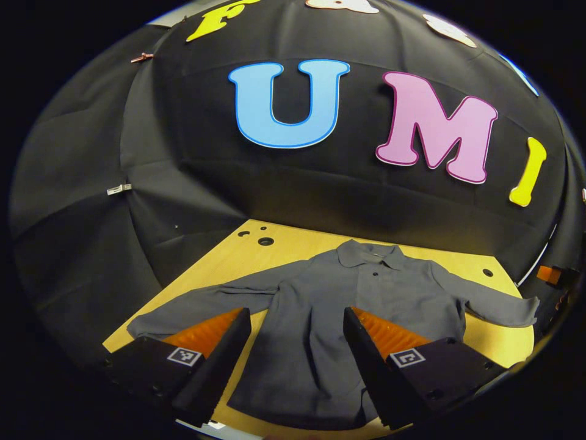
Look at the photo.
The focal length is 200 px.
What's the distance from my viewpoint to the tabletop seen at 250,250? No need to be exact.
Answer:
60cm
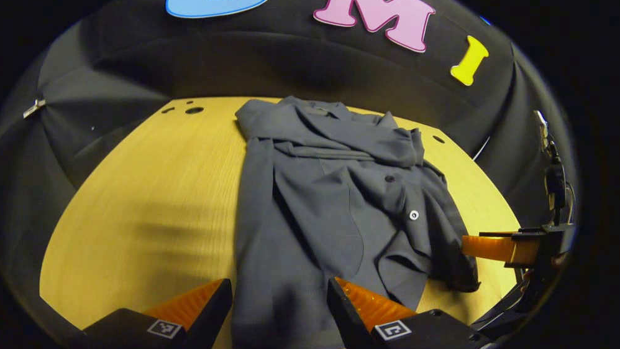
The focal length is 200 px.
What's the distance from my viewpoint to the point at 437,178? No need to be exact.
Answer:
31cm
